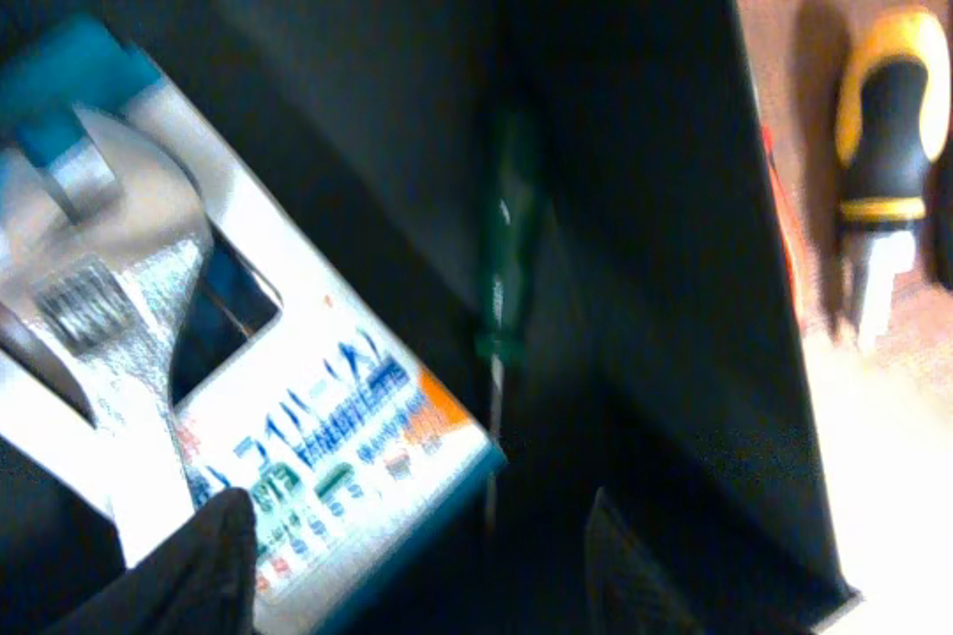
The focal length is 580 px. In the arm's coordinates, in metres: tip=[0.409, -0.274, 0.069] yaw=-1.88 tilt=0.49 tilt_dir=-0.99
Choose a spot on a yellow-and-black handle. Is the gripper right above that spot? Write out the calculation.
Yellow-and-black handle: at (892, 117)
Where the gripper would land: (372, 436)
Gap right in the image ≈ 0.182 m
Gap up in the image ≈ 0.097 m
Image right, in the arm's axes = (cos(yaw), sin(yaw)) = (cos(-1.88), sin(-1.88)) = (-0.304, -0.953)
Image up, in the arm's axes = (-sin(yaw), cos(yaw)) = (0.953, -0.304)
Move = gap right × image right + gap up × image up = 0.182 × (-0.304, -0.953) + 0.097 × (0.953, -0.304) = (0.037, -0.203) m
Target = tip + move = (0.409, -0.274) + (0.037, -0.203) = (0.446, -0.477) m
Distance to move = √(0.037² + (-0.203)²) = 0.206 m
Lined up (within 0.02 m)? 0.206 ≥ 0.02, so no
